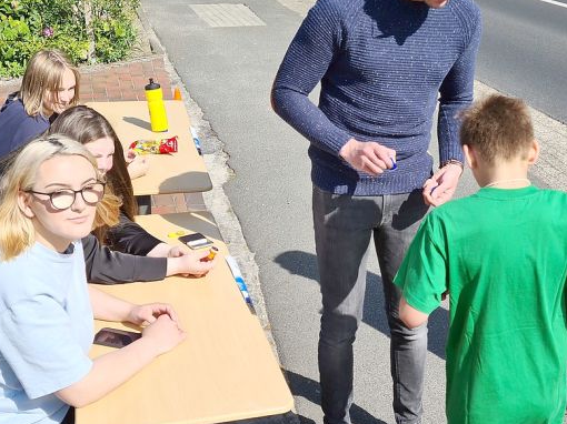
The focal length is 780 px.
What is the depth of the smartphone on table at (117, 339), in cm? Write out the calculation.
Edge pixels: (96, 333), (138, 339)
Real size ≈ 13.8 cm
Size in the image = sqrt((138 - 96)^2 + (339 - 333)^2) = 42 px
Depth = focal length * real size / size in the image = 780 * 13.8 / 42 = 256.3 cm
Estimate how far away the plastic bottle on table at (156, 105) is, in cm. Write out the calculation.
Edge pixels: (151, 78), (160, 132)
Real size ≈ 32.0 cm
Size in the image = sqrt((160 - 151)^2 + (132 - 78)^2) = 55 px
Depth = focal length * real size / size in the image = 780 * 32.0 / 55 = 453.8 cm
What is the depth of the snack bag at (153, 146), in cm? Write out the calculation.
Edge pixels: (129, 148), (177, 143)
Real size ≈ 26.8 cm
Size in the image = sqrt((177 - 129)^2 + (148 - 143)^2) = 48 px
Depth = focal length * real size / size in the image = 780 * 26.8 / 48 = 435.5 cm
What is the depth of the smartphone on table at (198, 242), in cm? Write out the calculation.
Edge pixels: (181, 243), (210, 239)
Real size ≈ 12.1 cm
Size in the image = sqrt((210 - 181)^2 + (243 - 239)^2) = 29 px
Depth = focal length * real size / size in the image = 780 * 12.1 / 29 = 325.4 cm
